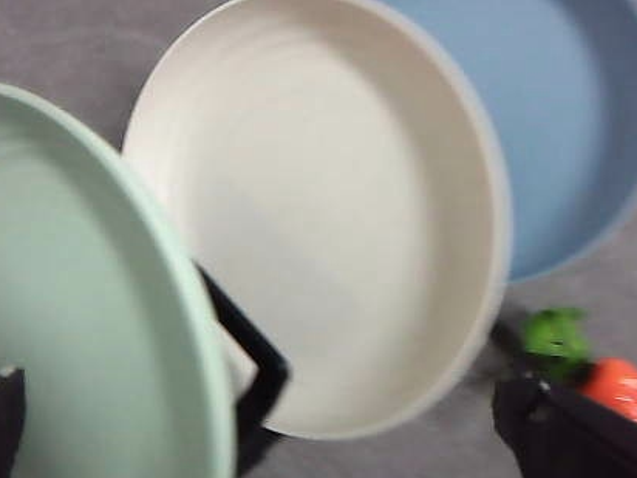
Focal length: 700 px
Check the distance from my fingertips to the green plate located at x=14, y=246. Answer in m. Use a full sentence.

The green plate is located 0.166 m from the end effector's fingertips.

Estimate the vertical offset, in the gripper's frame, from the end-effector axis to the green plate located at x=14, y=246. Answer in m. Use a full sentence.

The TCP, moving up or down in the tool frame to center on the green plate located at x=14, y=246, needs to go 0.021 m down.

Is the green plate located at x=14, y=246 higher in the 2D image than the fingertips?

Yes.

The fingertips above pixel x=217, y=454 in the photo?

Yes.

